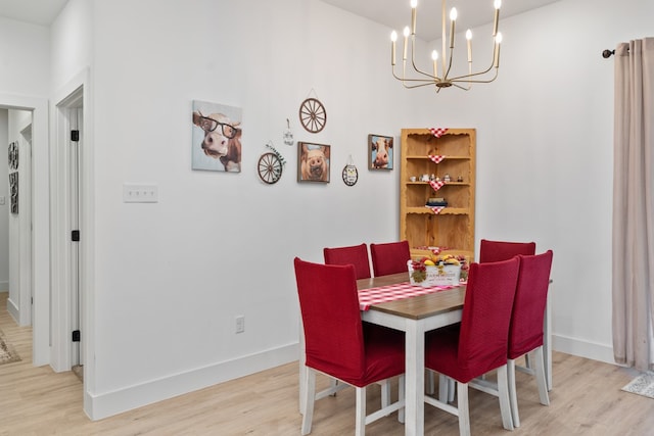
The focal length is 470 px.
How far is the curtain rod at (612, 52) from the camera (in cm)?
351.0
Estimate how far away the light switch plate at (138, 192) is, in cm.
283.8
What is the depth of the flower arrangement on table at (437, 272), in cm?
276.6
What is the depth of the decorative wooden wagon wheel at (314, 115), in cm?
377.3
